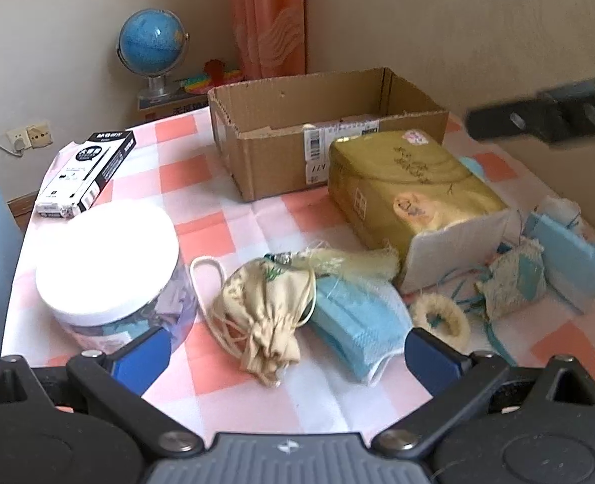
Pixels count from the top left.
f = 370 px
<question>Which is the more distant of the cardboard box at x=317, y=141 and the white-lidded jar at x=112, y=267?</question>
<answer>The cardboard box.</answer>
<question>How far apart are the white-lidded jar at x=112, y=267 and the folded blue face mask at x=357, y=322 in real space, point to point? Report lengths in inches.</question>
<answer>5.8 in.</answer>
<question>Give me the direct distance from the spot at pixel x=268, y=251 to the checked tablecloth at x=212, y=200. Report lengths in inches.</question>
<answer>3.6 in.</answer>
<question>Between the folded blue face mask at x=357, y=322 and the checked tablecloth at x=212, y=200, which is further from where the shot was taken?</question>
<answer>The checked tablecloth.</answer>
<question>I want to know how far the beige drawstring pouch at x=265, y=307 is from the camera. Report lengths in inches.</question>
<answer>8.7 in.</answer>
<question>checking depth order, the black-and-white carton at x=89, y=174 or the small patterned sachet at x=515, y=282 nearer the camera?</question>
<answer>The small patterned sachet.</answer>
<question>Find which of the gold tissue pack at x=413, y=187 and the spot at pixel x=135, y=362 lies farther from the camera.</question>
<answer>The gold tissue pack at x=413, y=187.</answer>
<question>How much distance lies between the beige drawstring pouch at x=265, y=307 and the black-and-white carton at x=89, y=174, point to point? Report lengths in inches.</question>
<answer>11.1 in.</answer>
